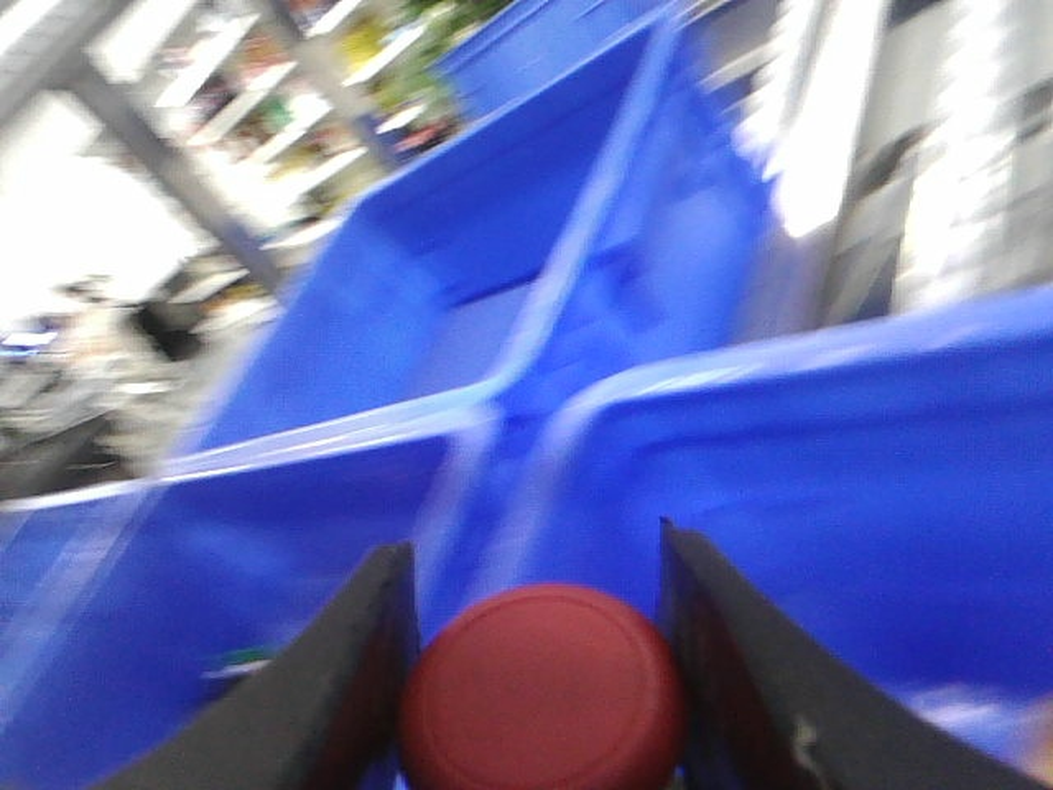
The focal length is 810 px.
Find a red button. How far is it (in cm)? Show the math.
Pixel: (547, 690)
Endpoints: (407, 687), (680, 687)
Size in pixels = 680 − 407 = 273 px
Real size ≈ 3.2 cm
Distance = focal length × real size / size in pixels = 810 × 3.2 / 273 = 9.5 cm
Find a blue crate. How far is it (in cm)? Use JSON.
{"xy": [864, 464], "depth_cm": 29.1}
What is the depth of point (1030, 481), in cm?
26.6
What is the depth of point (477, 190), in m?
0.726
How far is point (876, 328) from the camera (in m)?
0.262
